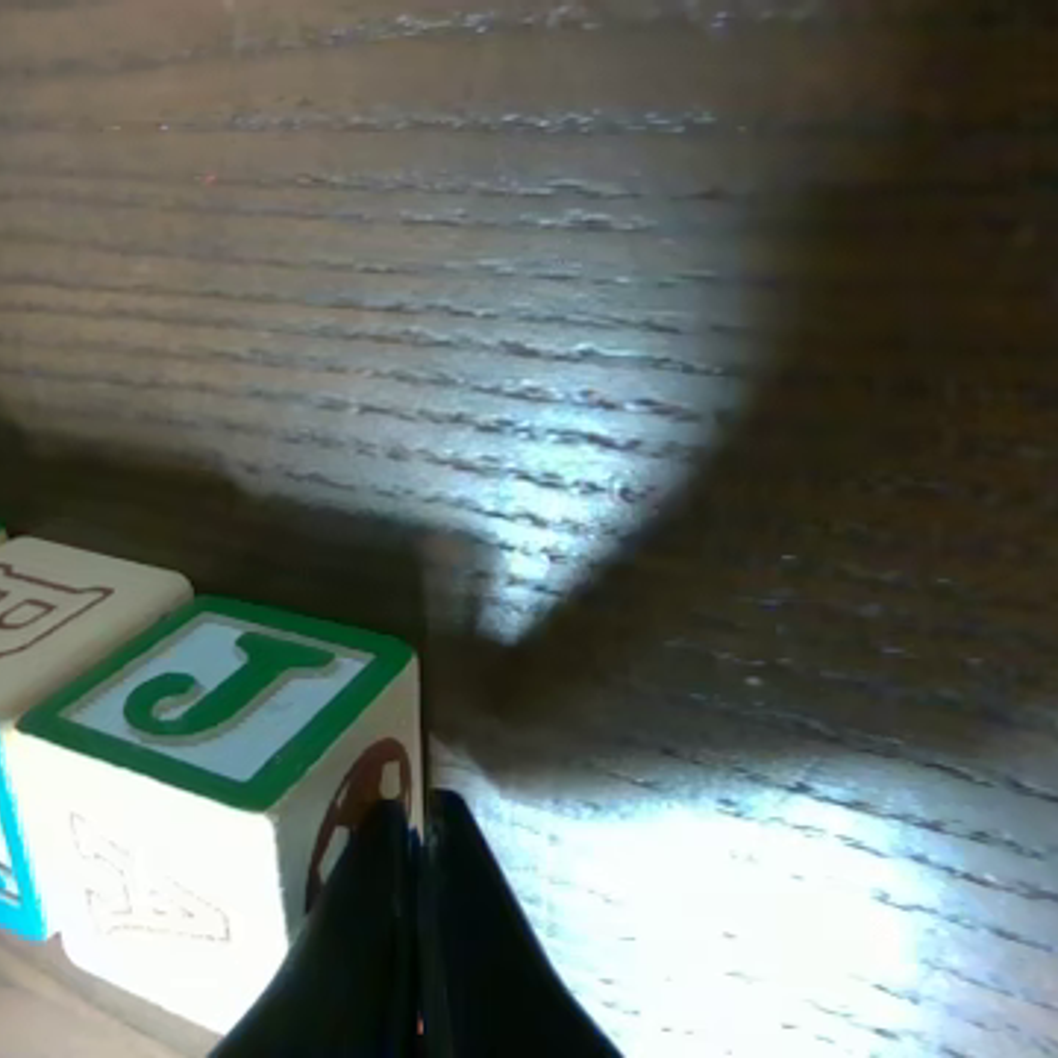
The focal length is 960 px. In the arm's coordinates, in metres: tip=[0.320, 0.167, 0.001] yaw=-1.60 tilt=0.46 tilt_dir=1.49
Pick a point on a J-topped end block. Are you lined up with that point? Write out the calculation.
J-topped end block: at (201, 771)
Going straight down, the gripper lands at: (451, 793)
Offset right in the image ≈ -0.013 m
Offset up in the image ≈ 0.017 m
Image right, in the arm's axes = (cos(yaw), sin(yaw)) = (cos(-1.60), sin(-1.60)) = (-0.029, -1.000)
Image up, in the arm's axes = (-sin(yaw), cos(yaw)) = (1.000, -0.029)
Move = offset right × image right + offset up × image up = -0.013 × (-0.029, -1.000) + 0.017 × (1.000, -0.029) = (0.017, 0.013) m
Goal = tip + move = (0.320, 0.167) + (0.017, 0.013) = (0.337, 0.180) m
Distance to move = √(0.017² + 0.013²) = 0.021 m
Lined up (within 0.02 m)? 0.021 ≥ 0.02, so no
